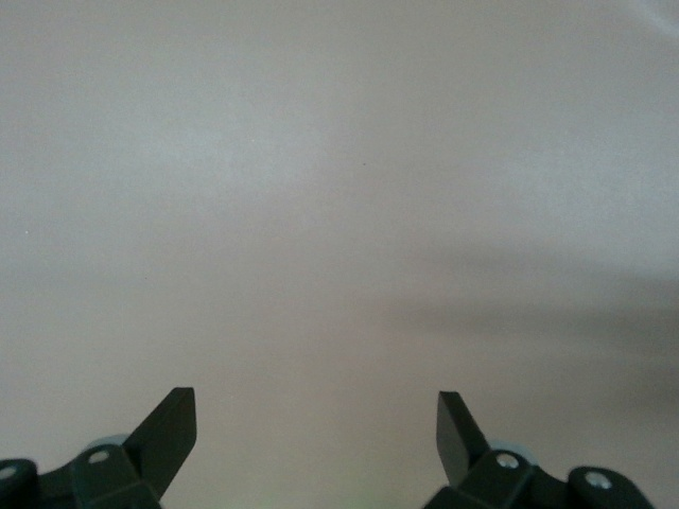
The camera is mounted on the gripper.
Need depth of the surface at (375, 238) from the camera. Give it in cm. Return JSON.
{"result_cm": 61.6}
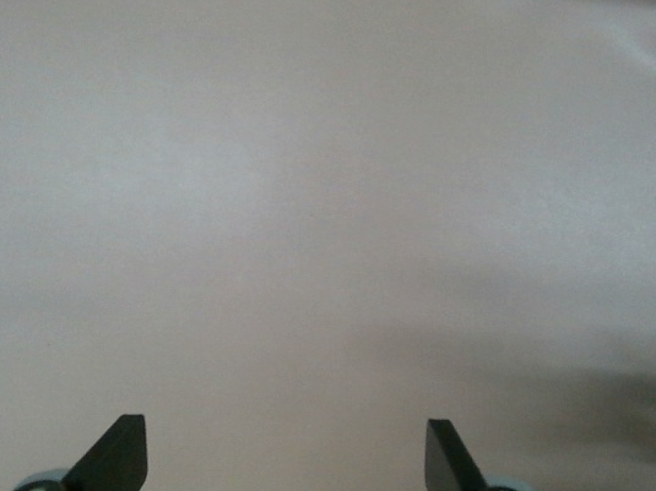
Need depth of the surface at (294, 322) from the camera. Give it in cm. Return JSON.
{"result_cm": 59.4}
